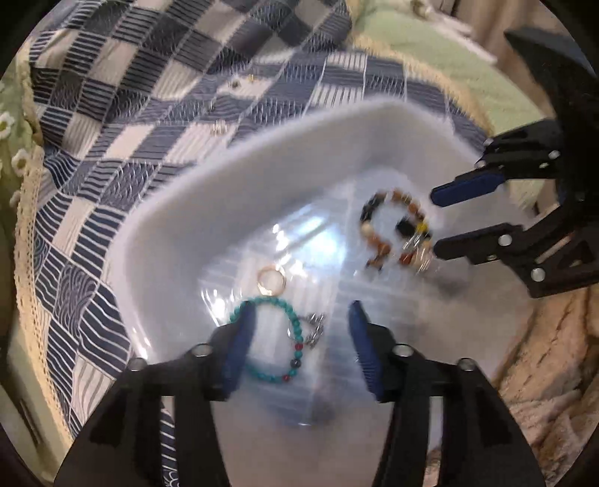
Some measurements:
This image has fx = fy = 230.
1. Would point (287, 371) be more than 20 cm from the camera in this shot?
Nope.
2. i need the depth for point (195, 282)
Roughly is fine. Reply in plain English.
In camera coordinates, point (195, 282) has a depth of 17 cm.
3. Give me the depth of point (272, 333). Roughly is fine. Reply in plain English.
Point (272, 333) has a depth from the camera of 16 cm.
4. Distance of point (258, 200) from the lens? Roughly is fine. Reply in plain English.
Along the camera's viewing axis, point (258, 200) is 17 cm out.
